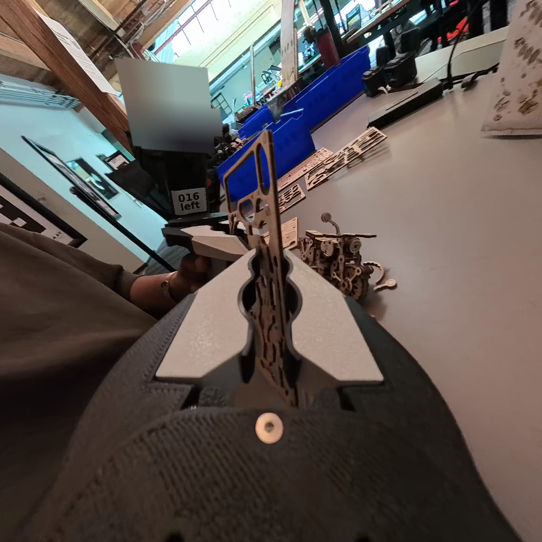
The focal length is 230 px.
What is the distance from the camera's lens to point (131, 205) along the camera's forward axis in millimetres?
4609

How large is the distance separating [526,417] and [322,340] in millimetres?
139

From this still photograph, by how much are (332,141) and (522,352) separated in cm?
62.1

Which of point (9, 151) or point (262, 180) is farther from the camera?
point (9, 151)

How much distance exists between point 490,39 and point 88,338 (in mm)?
889

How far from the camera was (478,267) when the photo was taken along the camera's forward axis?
186 mm

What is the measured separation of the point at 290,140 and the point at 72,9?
5780 millimetres

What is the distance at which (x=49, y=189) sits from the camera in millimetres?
3126

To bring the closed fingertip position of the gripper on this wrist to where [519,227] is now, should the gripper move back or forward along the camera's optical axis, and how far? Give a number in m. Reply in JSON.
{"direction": "forward", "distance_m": 0.036}

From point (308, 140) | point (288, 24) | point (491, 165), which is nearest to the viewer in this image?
point (491, 165)

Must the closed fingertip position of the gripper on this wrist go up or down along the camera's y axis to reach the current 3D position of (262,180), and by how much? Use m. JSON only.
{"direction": "up", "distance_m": 0.037}

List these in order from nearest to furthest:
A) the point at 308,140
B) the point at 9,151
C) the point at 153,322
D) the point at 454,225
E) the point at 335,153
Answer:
the point at 454,225, the point at 153,322, the point at 335,153, the point at 308,140, the point at 9,151

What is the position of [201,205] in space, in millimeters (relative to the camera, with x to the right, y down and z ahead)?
(-86, -81, 283)

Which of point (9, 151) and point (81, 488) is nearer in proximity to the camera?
point (81, 488)

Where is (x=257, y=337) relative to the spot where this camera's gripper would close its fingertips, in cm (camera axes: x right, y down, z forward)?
(-1.3, 8.0, 7.3)

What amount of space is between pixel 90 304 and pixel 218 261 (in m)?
0.22

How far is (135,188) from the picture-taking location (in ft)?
4.12

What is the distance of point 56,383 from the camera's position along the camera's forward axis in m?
0.21

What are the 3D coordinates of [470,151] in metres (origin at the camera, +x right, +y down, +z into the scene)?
(0.248, -0.148, 0.282)

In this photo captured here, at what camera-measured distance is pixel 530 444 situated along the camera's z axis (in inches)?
4.52

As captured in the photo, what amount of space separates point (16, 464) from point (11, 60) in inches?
238.07

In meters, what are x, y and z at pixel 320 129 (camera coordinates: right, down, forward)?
(0.165, -0.468, 0.755)

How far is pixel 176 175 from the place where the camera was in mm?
248

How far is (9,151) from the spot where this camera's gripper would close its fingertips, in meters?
4.80

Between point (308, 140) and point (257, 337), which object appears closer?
point (257, 337)

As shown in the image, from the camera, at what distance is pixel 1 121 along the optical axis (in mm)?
3193

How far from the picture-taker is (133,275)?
0.40 m
